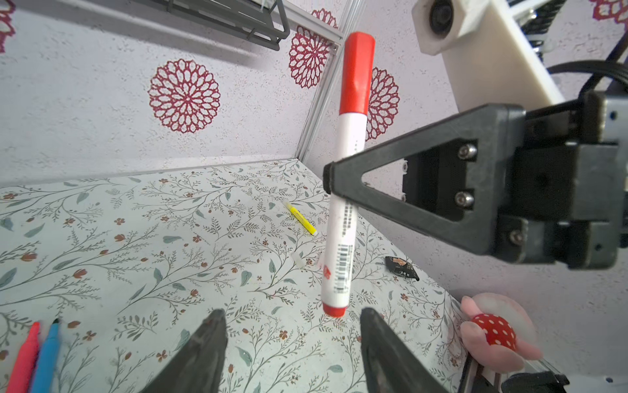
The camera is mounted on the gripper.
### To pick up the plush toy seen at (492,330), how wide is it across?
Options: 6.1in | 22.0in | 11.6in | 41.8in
6.1in

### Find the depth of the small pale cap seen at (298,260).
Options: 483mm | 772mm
483mm

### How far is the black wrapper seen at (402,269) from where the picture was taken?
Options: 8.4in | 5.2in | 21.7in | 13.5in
21.7in

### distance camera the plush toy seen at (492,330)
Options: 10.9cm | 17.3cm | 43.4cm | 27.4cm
43.4cm

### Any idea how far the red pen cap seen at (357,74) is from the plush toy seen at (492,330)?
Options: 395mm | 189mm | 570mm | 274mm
570mm

